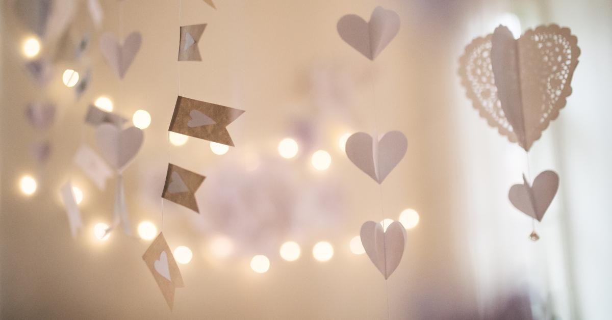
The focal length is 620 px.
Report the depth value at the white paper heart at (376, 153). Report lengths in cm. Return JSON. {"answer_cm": 49.0}
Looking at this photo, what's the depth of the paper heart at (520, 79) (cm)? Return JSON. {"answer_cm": 51.9}
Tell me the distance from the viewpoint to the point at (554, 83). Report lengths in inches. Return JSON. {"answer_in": 20.3}
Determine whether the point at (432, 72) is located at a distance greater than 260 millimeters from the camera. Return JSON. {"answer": true}
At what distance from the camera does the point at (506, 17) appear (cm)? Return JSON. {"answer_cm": 57.9}
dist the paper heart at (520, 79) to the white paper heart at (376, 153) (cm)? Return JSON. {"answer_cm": 14.1}
